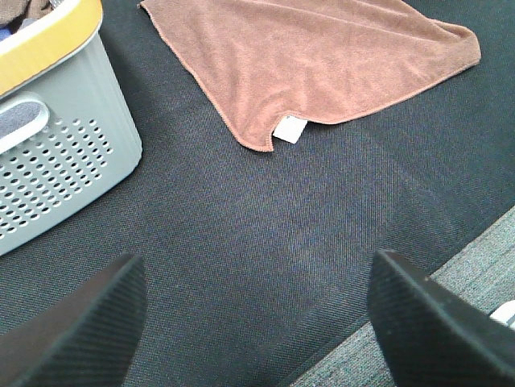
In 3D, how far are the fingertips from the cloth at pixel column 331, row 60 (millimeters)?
409 millimeters
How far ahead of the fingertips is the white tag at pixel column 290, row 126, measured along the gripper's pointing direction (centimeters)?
31.4 centimeters
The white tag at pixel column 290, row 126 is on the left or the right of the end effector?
right
